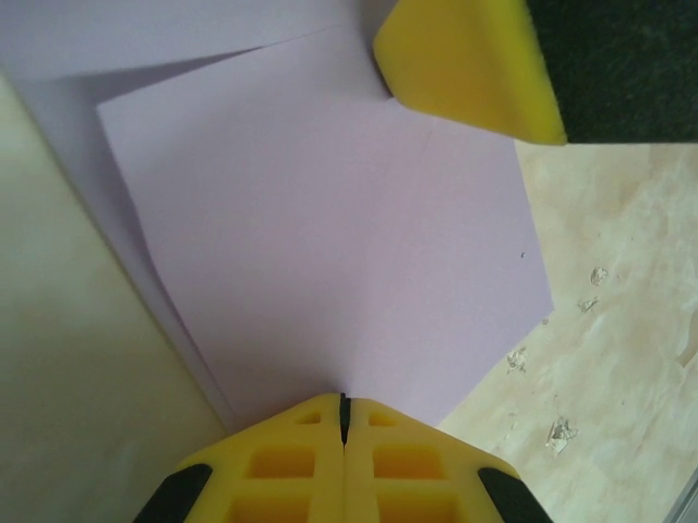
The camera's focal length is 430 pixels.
[INFO] the point at (x=645, y=193) depth estimate (mm): 156
[INFO] camera range to the point at (x=543, y=315) (mm): 132
[INFO] distant one of the point at (x=327, y=223), the point at (x=357, y=467): point at (x=327, y=223)
[INFO] less depth (the point at (x=410, y=151) vs the point at (x=119, y=458)): point at (x=119, y=458)
[INFO] camera range to the point at (x=212, y=118) (mm): 75
[INFO] Euclidean the point at (x=410, y=151)–the point at (x=327, y=223) (mm): 27
